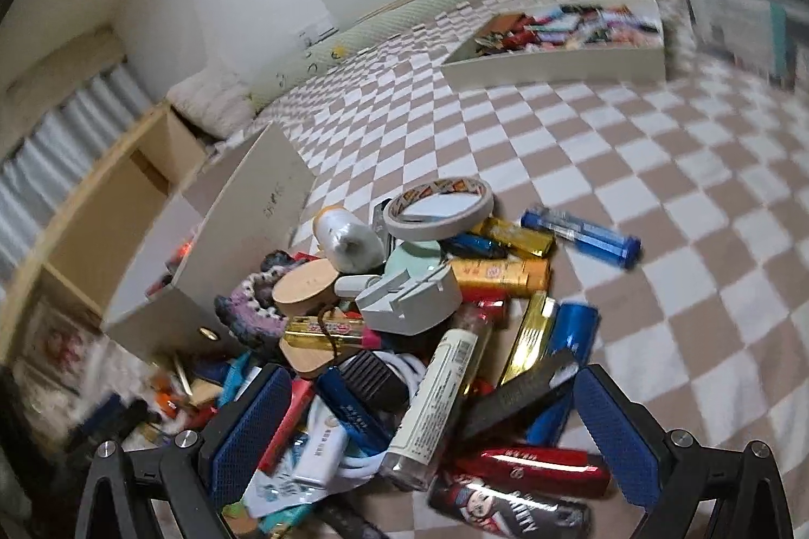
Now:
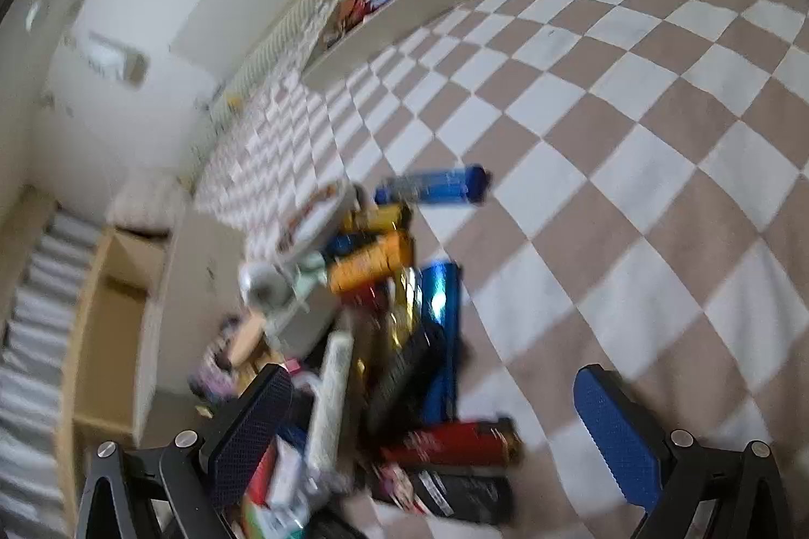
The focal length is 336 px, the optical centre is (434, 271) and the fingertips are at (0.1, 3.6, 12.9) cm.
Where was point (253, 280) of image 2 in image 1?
[350, 230]
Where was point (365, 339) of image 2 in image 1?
[482, 344]
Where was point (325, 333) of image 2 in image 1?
[443, 321]
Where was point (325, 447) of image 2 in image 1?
[424, 439]
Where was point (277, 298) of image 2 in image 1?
[363, 260]
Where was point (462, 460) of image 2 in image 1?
[559, 485]
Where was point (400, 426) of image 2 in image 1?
[494, 438]
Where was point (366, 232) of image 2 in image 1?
[500, 244]
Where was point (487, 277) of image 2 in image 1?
[623, 334]
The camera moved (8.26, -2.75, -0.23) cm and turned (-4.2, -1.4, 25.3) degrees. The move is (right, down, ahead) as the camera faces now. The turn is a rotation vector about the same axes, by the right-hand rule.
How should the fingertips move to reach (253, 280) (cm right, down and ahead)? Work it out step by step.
Match in image 1: (350, 230)
Lens distortion: too large to triangulate
Depth ≈ 25.1 cm
Right of the camera ≈ -15.1 cm
Down from the camera ≈ 0.8 cm
From the fingertips = (right, down, depth) − fingertips = (-15.1, 0.8, 25.1) − (0.1, 3.6, 12.9) = (-15.2, -2.8, 12.2) cm
Would the fingertips close on that exact spot? no
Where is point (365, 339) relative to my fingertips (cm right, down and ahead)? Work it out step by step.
Match in image 1: (482, 344)
Lens distortion: small
Without the rotation = (482, 344) rotated by (4.2, 1.4, -25.3) degrees = (511, 291)
Disparity in x = 511 − 365 = 146 px
Pixels from centre = 511 − 434 = 77 px
Depth = (focal length × move right − pixels from centre × move ahead) / disparity = (336 × 8.26 − 77 × (-0.23)) / 146 = (2775.36 − (-17.71)) / 146 = 2793.07 / 146 = 19.1 cm
Right of the camera ≈ -4.1 cm
Down from the camera ≈ 4.0 cm
From the fingertips = (right, down, depth) − fingertips = (-4.1, 4.0, 19.1) − (0.1, 3.6, 12.9) = (-4.2, 0.4, 6.2) cm
Would the fingertips close on that exact spot? no
